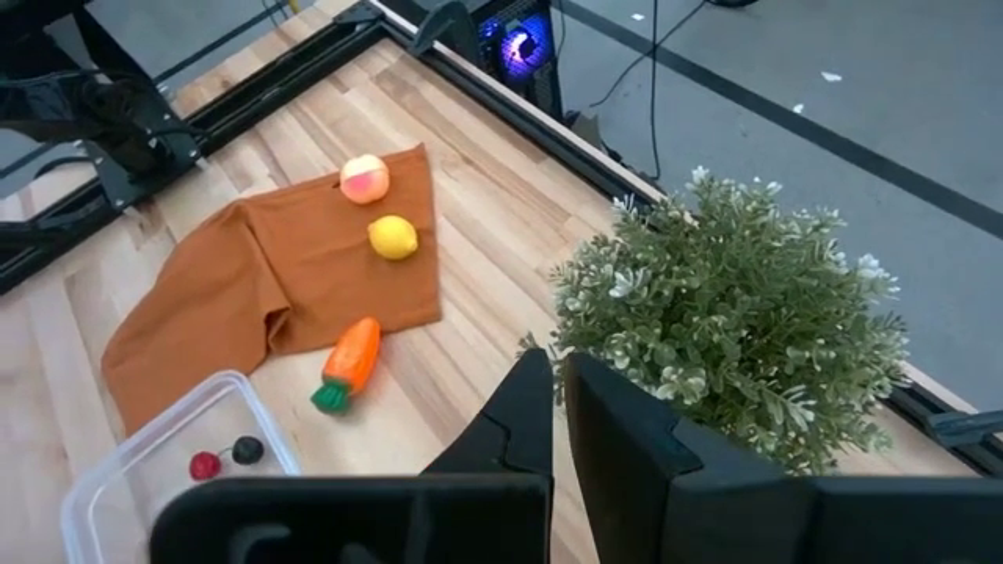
[request] Which one is closer to the lens, the bushy green potted plant seen at (715, 300) or the orange-brown cloth seen at (276, 274), in this image?
[reply] the bushy green potted plant
[request] How broad is the red-yellow round fruit seen at (364, 171) (m)?
[reply] 0.051 m
[request] The carrot seen at (350, 362) — how wide is it in reality (m)?
[reply] 0.038 m
[request] Tell me how wide the lemon seen at (392, 229) is. In m, please.
[reply] 0.048 m
